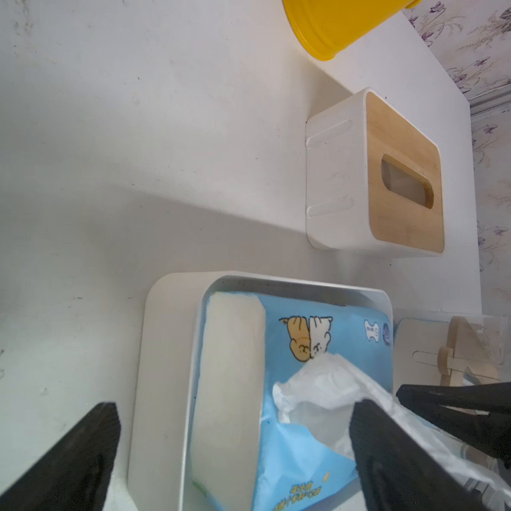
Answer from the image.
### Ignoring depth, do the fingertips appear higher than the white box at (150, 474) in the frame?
yes

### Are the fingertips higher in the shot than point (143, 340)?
no

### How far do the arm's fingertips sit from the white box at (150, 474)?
around 0.073 metres

